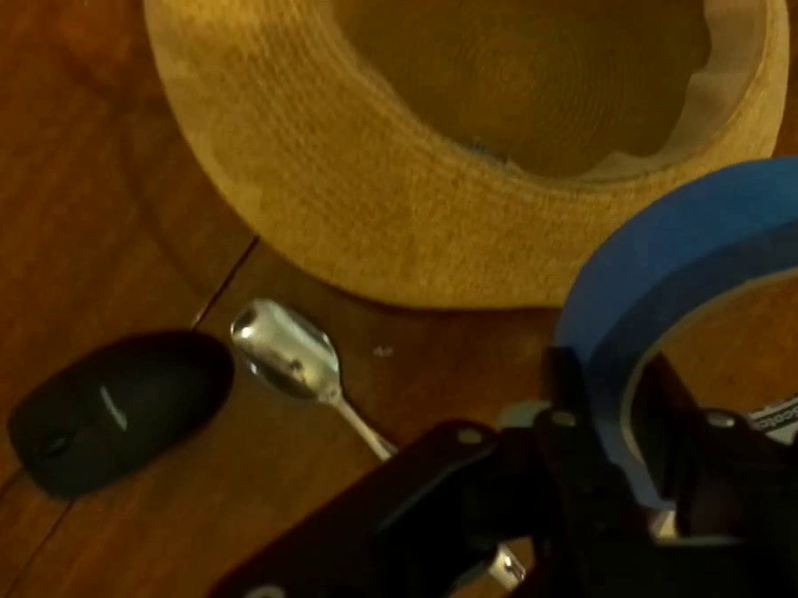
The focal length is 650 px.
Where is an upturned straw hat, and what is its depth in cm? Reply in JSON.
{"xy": [441, 224], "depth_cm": 26.1}
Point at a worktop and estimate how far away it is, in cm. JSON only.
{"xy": [441, 366], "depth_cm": 36.9}
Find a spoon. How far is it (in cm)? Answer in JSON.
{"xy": [290, 352], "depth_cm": 34.4}
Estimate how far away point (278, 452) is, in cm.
35.8
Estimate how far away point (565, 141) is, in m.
0.379
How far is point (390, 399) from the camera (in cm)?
36.5
